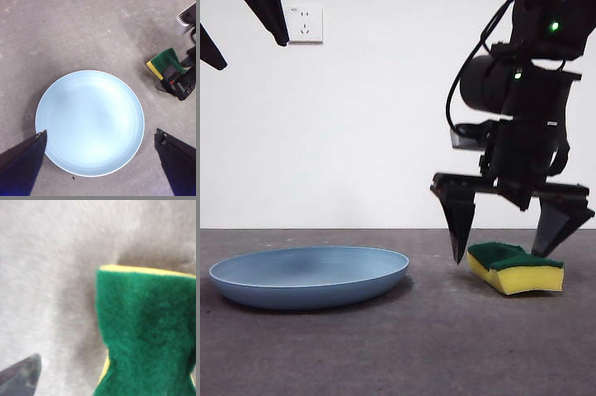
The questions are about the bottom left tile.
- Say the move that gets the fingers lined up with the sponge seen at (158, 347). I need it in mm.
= 18 to the right and 13 up
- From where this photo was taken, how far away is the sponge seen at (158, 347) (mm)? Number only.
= 120
